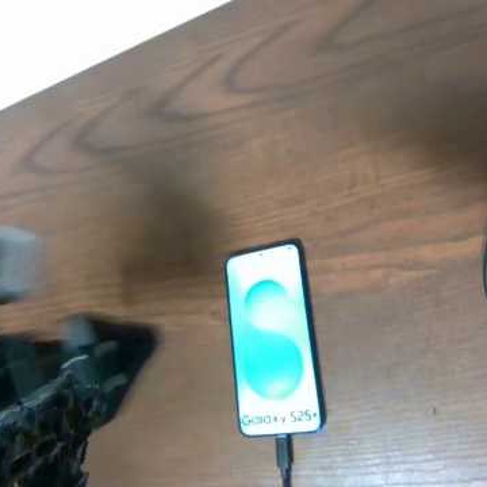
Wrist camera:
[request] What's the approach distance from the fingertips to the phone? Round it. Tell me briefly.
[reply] 22 cm from the fingertips.
